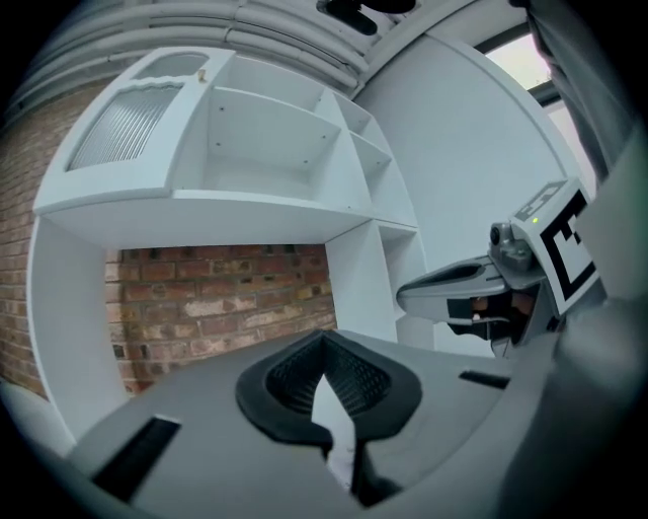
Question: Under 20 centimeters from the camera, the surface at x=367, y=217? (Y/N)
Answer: N

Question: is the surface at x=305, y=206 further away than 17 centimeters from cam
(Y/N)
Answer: Y

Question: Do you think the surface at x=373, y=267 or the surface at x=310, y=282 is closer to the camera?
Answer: The surface at x=373, y=267 is nearer.

